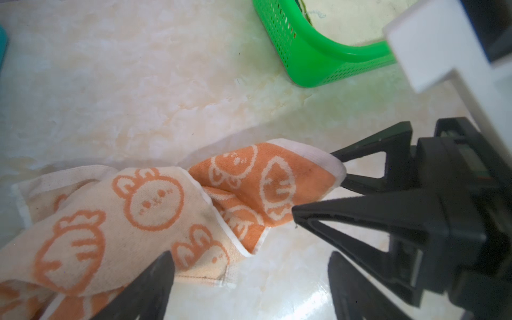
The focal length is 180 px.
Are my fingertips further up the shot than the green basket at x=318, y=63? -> Nope.
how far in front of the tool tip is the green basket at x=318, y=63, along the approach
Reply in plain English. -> The fingertips would draw level with the green basket at x=318, y=63 after a forward move of 6.9 inches.
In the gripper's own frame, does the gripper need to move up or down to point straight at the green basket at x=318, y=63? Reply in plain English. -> In the tool frame, pointing straight at the green basket at x=318, y=63 requires the gripper to move up.
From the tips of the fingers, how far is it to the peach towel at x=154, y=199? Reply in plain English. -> The separation between the fingertips and the peach towel at x=154, y=199 measures 4.4 inches.
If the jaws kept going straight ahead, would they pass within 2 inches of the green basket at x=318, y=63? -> Nope
